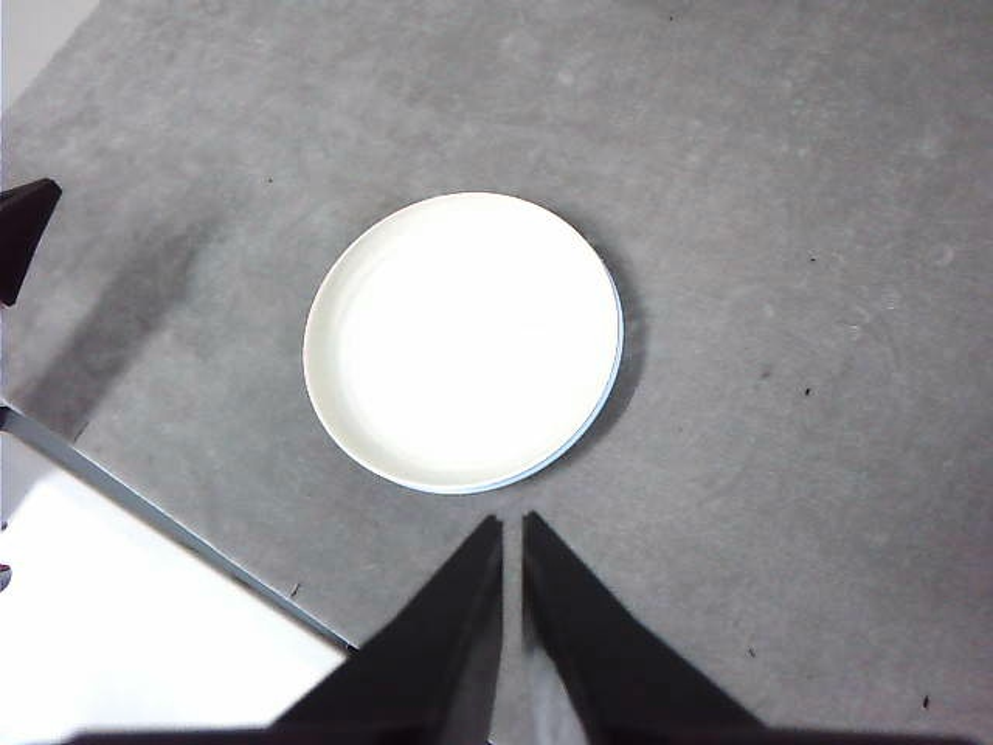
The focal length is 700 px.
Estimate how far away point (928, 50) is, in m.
0.479
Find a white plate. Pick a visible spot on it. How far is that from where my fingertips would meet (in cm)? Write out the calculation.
Where the fingertips would meet: at (514, 538), depth ~ 12.3 cm
White plate: at (463, 337), depth ~ 46.8 cm
Ahead = object depth - fingertip depth = 46.8 - 12.3 = 34.5 cm
Right of the fingertips ~ -3.2 cm
Down from the fingertips ~ -5.2 cm
Total distance = sqrt(ahead**2 + right**2 + down**2) = sqrt(34.5**2 + (-3.2)**2 + (-5.2)**2) = 35.0 cm
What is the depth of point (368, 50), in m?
0.609
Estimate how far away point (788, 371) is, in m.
0.416
